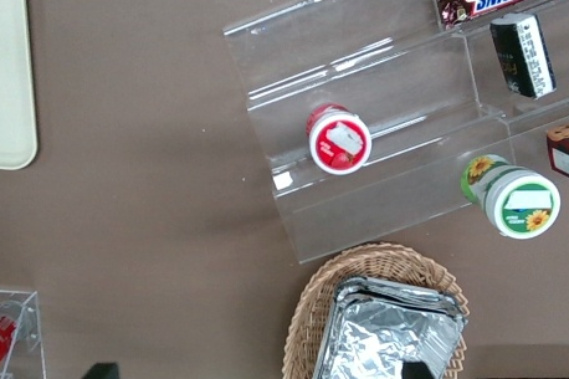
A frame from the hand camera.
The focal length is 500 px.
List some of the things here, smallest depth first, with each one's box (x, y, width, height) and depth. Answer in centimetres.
- white plastic jar: [461, 154, 99, 85], 37.7 cm
- white plastic jar: [307, 104, 64, 71], 41.5 cm
- small black box: [491, 14, 66, 84], 42.2 cm

